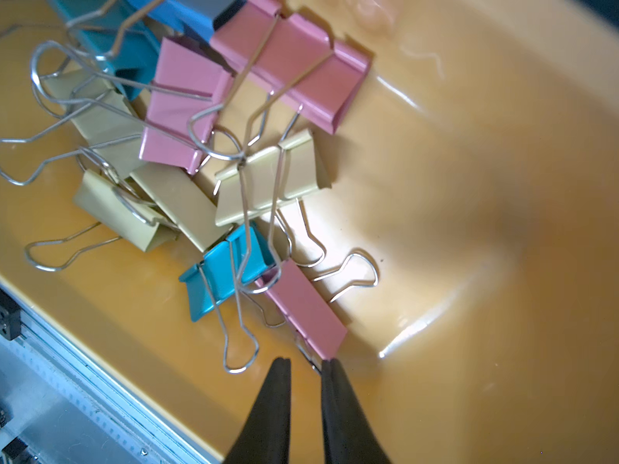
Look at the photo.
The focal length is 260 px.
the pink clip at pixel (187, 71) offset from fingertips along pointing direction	6.1 centimeters
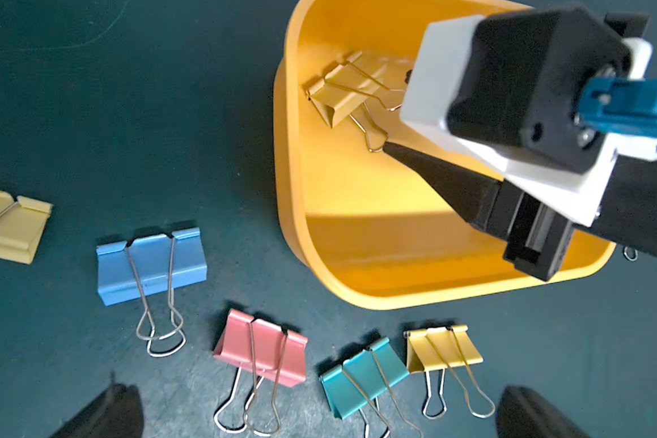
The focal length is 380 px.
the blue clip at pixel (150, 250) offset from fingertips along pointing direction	10.4 centimeters
